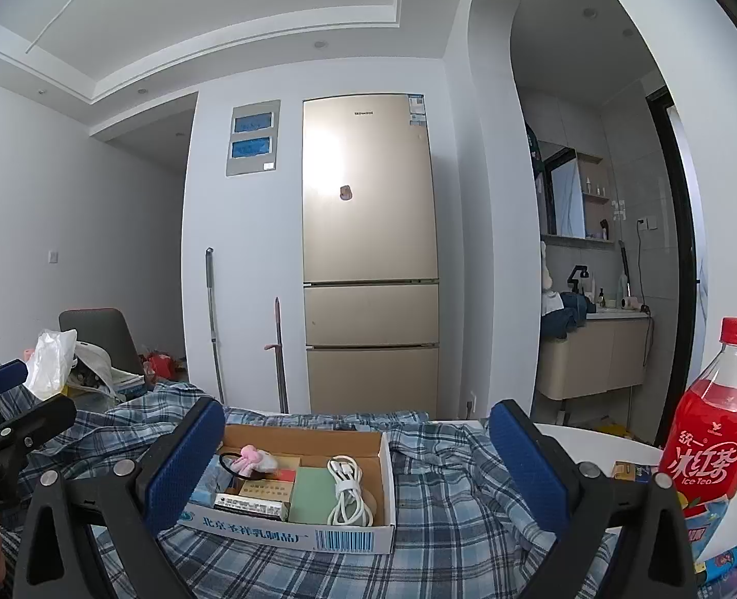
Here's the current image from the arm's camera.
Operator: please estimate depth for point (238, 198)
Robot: Approximately 169.5 centimetres.
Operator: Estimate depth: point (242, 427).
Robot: Approximately 38.6 centimetres.
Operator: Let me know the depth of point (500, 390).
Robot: Approximately 128.2 centimetres.
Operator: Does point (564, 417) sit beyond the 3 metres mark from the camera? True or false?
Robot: False.
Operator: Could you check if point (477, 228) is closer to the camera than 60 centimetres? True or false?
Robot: False.
